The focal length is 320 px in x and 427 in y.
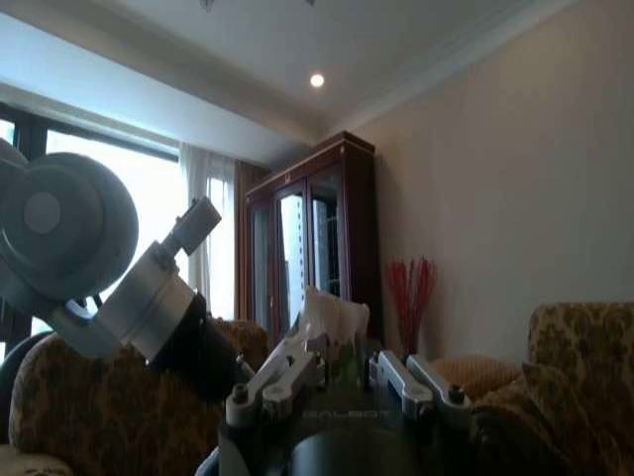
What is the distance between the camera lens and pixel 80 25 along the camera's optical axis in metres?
2.179

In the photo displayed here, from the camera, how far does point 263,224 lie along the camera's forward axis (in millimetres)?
3631

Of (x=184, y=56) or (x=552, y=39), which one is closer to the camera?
(x=552, y=39)

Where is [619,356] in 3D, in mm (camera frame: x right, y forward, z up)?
(1358, 1453, -385)

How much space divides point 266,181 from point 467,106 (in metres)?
2.090

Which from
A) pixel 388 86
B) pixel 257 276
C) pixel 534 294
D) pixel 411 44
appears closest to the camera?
pixel 534 294

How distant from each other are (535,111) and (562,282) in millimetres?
820

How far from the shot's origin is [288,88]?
121.16 inches

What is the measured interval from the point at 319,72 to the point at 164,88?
1294mm

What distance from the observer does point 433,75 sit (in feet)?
8.530

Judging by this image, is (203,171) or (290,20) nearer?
(290,20)

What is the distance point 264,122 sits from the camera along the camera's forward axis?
318.4 cm

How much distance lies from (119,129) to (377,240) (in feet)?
8.980

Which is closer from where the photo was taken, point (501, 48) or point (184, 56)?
point (501, 48)

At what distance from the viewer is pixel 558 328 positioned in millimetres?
1638

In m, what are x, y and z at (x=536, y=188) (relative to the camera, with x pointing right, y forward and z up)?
(1.348, 1.997, 0.254)

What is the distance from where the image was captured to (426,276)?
245.2 cm

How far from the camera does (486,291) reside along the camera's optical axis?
215.1 centimetres

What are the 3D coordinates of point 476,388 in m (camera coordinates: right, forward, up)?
(0.812, 1.659, -0.562)

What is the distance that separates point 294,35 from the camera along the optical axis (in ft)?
8.168

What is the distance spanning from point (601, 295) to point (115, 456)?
234.8 centimetres

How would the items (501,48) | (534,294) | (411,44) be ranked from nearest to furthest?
(534,294) → (501,48) → (411,44)

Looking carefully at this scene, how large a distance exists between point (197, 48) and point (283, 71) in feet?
2.369
